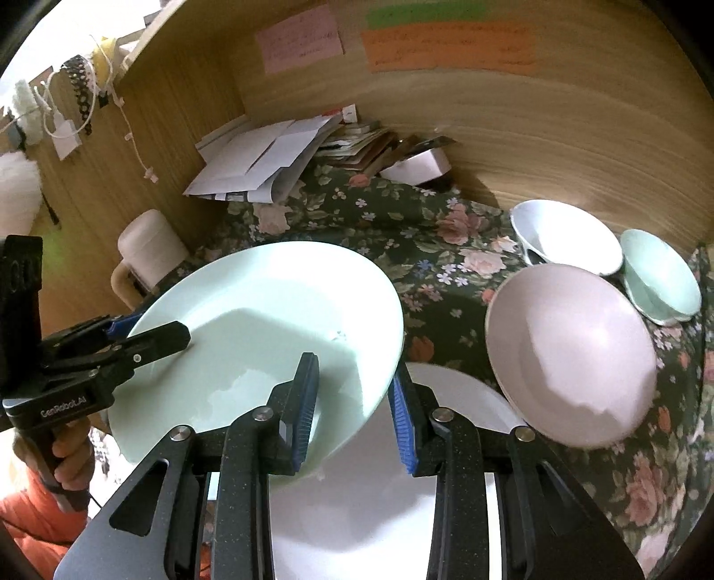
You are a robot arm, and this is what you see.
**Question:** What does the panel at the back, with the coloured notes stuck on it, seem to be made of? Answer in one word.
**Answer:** Wood

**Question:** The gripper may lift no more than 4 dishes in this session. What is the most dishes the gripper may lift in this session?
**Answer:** 4 dishes

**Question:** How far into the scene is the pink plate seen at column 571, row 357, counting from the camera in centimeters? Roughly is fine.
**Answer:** Roughly 18 cm.

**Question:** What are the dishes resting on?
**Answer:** They are on a surface covered with a dark, flower-patterned cloth.

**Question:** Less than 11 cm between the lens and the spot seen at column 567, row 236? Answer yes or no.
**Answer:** No.

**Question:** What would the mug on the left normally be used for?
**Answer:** Drinking hot beverages

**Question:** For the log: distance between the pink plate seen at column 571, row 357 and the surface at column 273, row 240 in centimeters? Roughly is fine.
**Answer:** approx 38 cm

